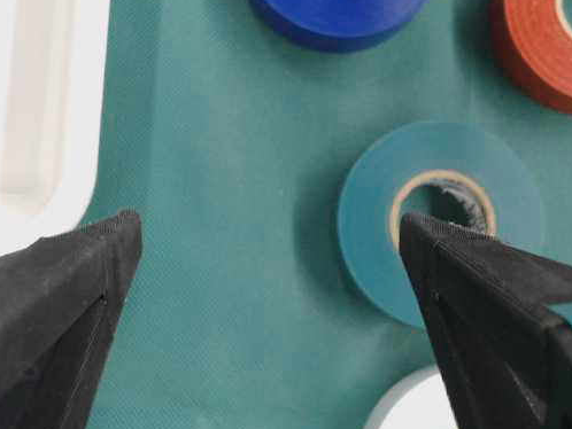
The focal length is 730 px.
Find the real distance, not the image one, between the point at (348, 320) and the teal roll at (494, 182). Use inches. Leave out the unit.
2.8
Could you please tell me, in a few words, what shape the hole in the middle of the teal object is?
Round
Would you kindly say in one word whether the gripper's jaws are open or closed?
Open
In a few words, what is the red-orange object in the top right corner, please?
A roll of tape
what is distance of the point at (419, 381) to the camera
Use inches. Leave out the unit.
9.8
